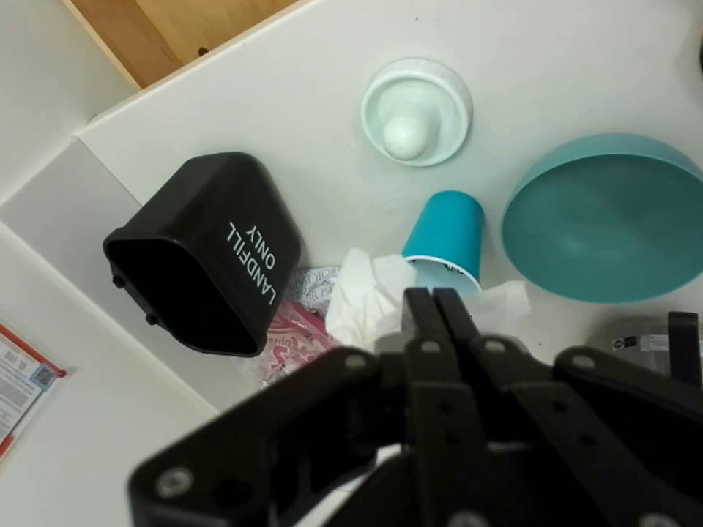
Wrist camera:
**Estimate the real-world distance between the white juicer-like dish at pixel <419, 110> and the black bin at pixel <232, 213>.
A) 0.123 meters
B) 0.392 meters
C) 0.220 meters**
C

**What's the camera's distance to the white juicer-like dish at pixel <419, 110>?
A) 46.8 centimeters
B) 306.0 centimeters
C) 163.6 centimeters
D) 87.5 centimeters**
A

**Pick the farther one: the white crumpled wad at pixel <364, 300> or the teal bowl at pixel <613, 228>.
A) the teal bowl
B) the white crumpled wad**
A

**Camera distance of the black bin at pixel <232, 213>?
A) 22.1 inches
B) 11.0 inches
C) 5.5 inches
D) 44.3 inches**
A

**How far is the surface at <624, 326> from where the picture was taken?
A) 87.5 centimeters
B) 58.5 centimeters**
B

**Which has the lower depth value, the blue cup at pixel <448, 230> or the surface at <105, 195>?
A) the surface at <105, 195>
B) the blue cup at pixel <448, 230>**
B

